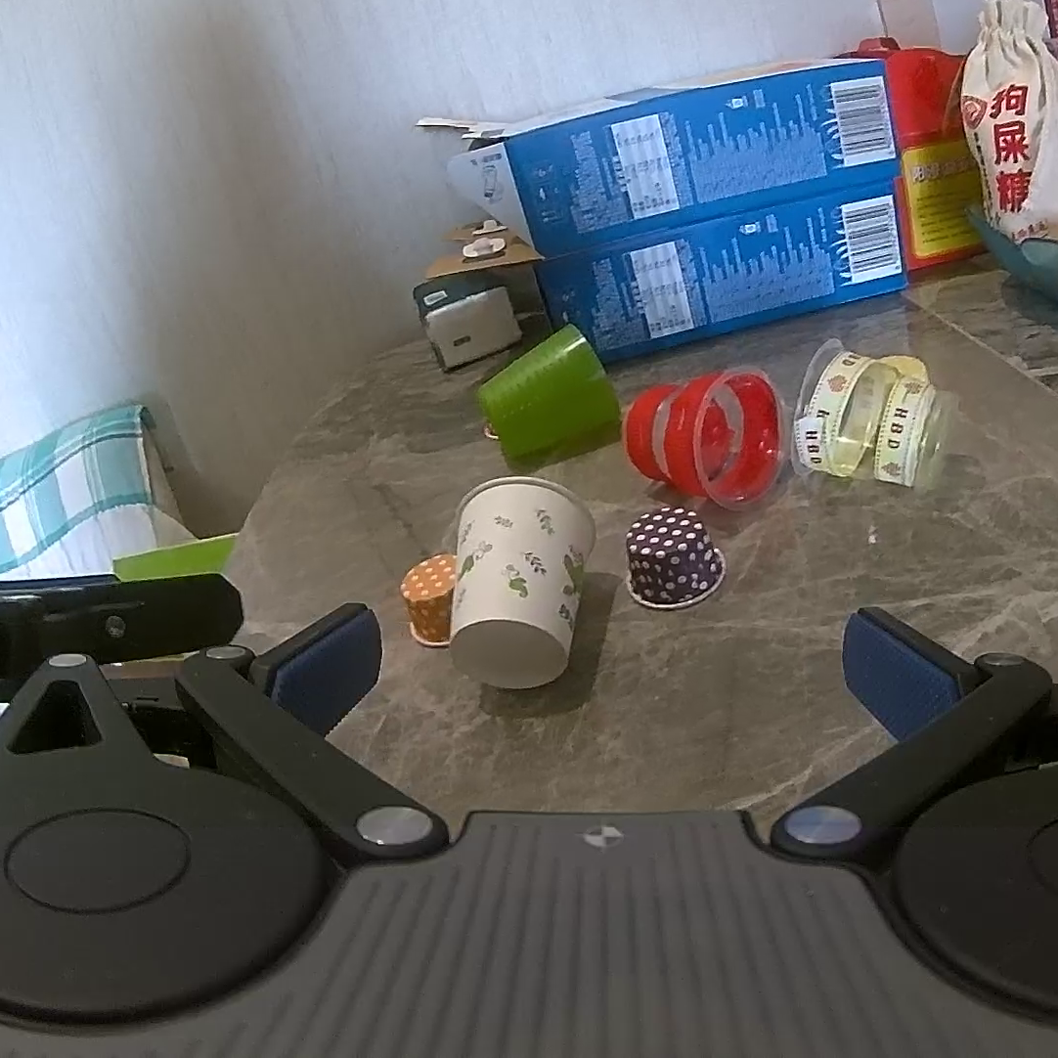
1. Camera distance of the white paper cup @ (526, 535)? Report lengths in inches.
12.8 inches or so.
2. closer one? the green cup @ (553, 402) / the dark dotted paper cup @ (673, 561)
It looks like the dark dotted paper cup is nearer.
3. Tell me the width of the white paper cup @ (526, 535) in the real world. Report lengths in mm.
roughly 56 millimeters
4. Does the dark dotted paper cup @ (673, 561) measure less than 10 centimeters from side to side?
yes
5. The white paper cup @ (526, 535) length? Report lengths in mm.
I make the white paper cup @ (526, 535) about 100 millimeters.
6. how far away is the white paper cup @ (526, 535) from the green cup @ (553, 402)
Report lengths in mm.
Looks like 184 millimeters.
